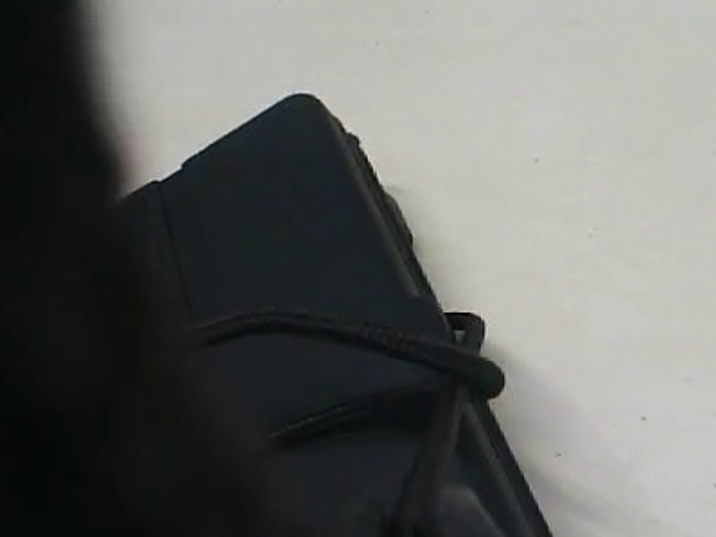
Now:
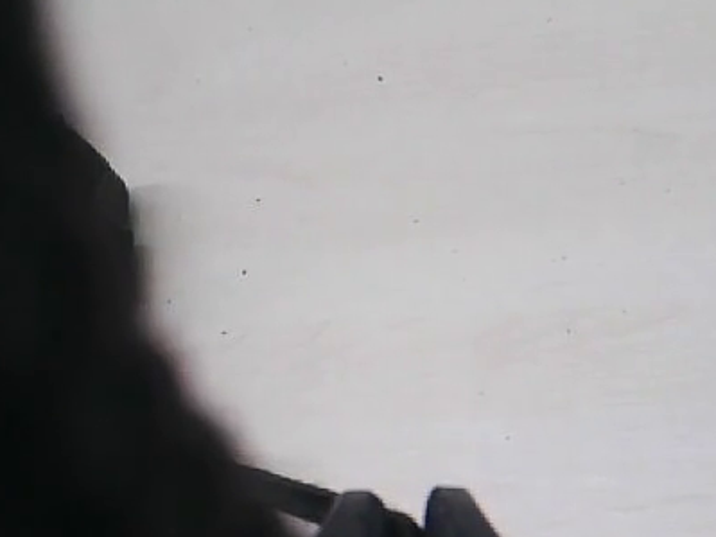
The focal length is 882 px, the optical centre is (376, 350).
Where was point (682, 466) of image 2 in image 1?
out of view
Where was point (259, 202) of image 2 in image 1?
out of view
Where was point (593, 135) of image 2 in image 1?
out of view
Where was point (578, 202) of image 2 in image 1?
out of view
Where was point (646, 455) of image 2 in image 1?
out of view
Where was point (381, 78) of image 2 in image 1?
out of view
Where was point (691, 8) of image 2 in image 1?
out of view
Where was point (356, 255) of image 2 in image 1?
out of view
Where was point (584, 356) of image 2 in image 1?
out of view
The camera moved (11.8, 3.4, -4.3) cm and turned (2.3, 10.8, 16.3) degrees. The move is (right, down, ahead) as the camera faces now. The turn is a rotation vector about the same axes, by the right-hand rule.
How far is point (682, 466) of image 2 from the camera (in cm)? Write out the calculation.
Same point in image 1: out of view, so can't triangulate
Depth ~ 24.3 cm
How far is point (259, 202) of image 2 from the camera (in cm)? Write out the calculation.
Same point in image 1: out of view, so can't triangulate
Depth ~ 35.0 cm
